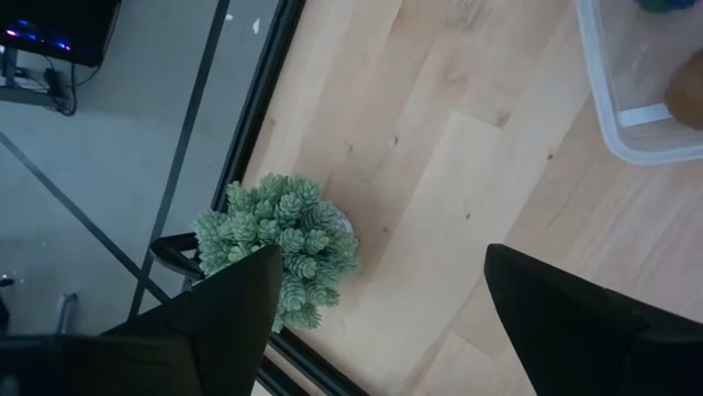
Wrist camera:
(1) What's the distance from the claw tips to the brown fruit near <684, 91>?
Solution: 24.4 cm
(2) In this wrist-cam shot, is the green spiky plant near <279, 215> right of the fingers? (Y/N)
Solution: N
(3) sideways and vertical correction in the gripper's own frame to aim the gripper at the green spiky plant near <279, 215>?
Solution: left: 7.2 cm, down: 5.5 cm
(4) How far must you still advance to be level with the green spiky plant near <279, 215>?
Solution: 17.5 cm
